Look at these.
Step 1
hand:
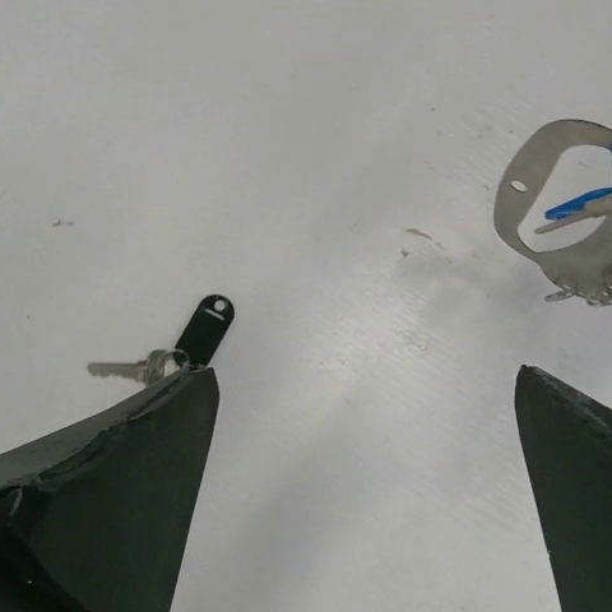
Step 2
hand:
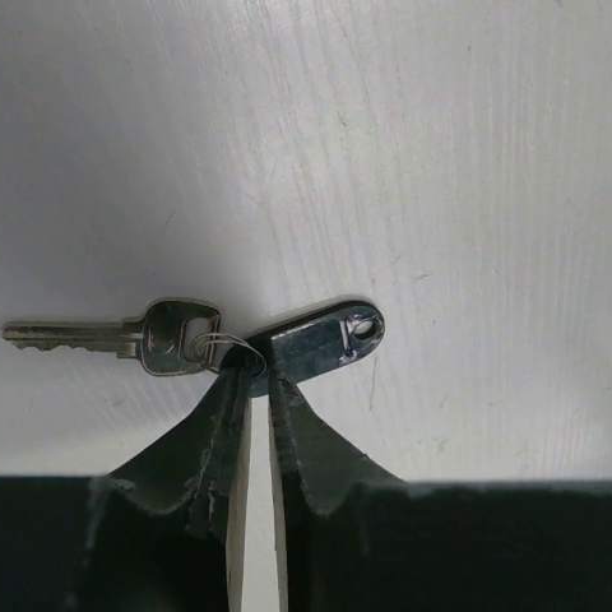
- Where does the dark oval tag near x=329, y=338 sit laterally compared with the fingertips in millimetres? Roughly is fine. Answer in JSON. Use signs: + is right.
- {"right_mm": 20}
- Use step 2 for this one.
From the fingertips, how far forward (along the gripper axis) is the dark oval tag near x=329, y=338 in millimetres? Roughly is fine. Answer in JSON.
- {"value_mm": 12}
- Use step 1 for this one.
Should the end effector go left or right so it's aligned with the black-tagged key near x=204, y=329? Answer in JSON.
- {"value": "left"}
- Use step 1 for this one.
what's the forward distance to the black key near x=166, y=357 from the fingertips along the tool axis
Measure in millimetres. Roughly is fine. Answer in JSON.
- {"value_mm": 102}
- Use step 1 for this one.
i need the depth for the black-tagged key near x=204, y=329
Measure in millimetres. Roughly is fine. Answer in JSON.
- {"value_mm": 323}
